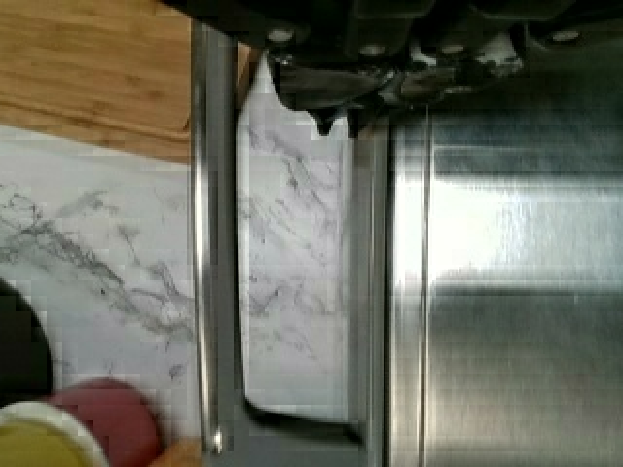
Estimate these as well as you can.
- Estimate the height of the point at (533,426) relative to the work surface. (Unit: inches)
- approximately 8.2 in
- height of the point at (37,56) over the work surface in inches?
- approximately 0.7 in
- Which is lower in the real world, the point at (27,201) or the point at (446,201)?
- the point at (27,201)
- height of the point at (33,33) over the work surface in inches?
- approximately 0.7 in
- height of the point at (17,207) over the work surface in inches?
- approximately 0.0 in
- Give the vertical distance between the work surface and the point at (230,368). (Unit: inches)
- approximately 8.7 in
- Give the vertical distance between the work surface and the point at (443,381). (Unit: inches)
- approximately 8.2 in
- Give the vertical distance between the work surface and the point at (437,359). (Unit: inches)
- approximately 8.3 in
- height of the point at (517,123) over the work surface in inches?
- approximately 8.4 in
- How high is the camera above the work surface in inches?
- approximately 15.9 in
